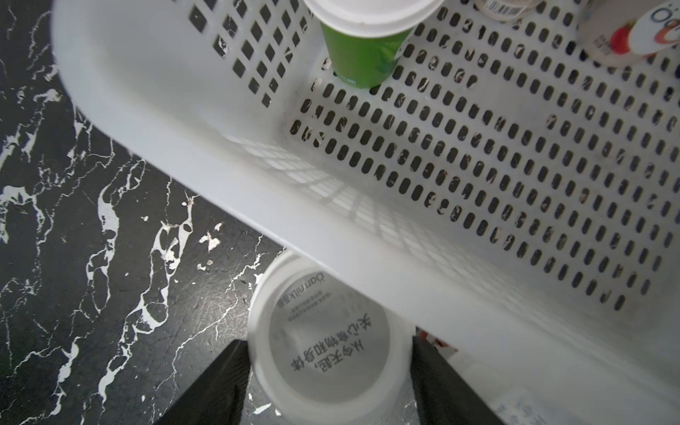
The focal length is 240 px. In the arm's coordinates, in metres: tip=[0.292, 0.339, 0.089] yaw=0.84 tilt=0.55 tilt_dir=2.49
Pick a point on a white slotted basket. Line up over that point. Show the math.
White slotted basket: at (478, 188)
Spot straight below the gripper: (335, 301)
Gap right in the picture ~ 0.097 m
Gap up in the picture ~ 0.073 m
Picture right, in the arm's axes = (cos(yaw), sin(yaw)) = (cos(0.84), sin(0.84)) = (0.667, 0.745)
Picture up, in the arm's axes = (-sin(yaw), cos(yaw)) = (-0.745, 0.667)
Move = gap right * picture right + gap up * picture up = 0.097 * (0.667, 0.745) + 0.073 * (-0.745, 0.667) = (0.010, 0.121) m
New position = tip + move = (0.292, 0.339) + (0.010, 0.121) = (0.302, 0.460) m
Distance to move = sqrt(0.010**2 + 0.121**2) = 0.121 m
Already lined up (within 0.02 m)? 0.121 >= 0.02, so no
